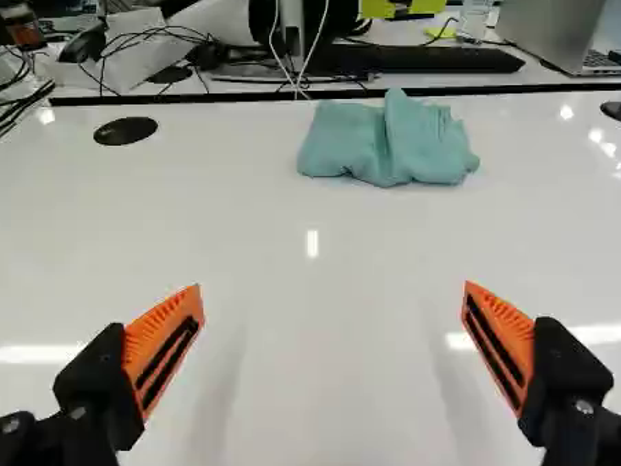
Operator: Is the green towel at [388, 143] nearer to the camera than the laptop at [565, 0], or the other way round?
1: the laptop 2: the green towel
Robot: 2
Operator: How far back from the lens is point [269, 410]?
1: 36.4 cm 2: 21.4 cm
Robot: 2
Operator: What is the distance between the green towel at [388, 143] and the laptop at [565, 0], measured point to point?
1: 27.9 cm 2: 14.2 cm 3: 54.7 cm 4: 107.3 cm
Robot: 3
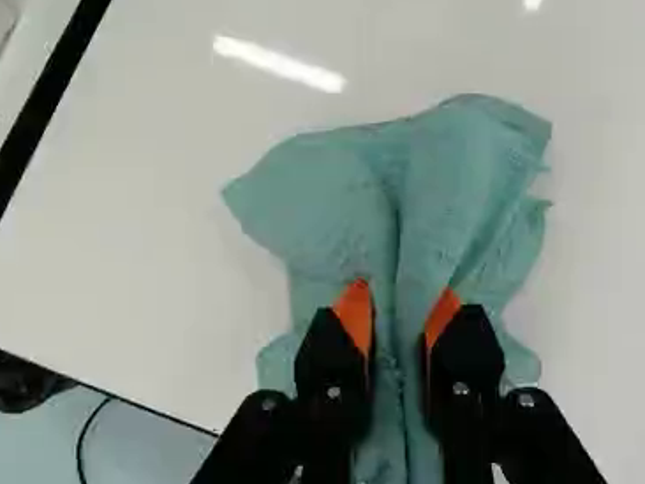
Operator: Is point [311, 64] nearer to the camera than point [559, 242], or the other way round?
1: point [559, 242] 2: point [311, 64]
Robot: 1
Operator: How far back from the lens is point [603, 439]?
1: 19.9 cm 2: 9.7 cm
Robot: 1
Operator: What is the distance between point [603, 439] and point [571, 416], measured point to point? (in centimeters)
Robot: 1.9 cm
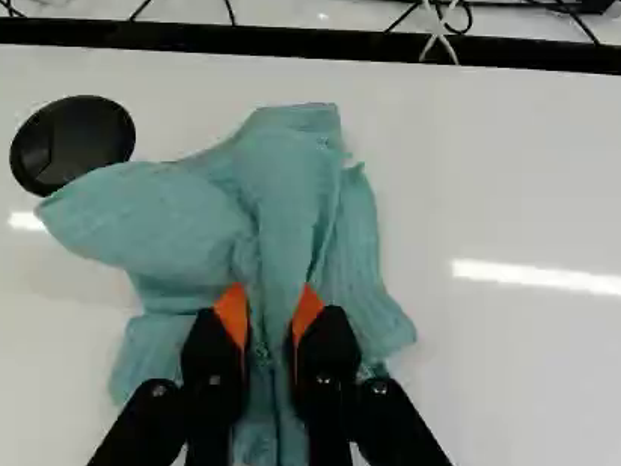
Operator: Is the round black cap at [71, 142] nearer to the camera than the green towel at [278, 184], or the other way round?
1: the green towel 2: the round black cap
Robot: 1
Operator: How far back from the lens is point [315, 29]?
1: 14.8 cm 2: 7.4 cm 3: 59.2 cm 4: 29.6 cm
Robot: 4
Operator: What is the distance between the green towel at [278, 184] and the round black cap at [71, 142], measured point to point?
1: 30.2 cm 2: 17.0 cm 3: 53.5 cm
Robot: 2
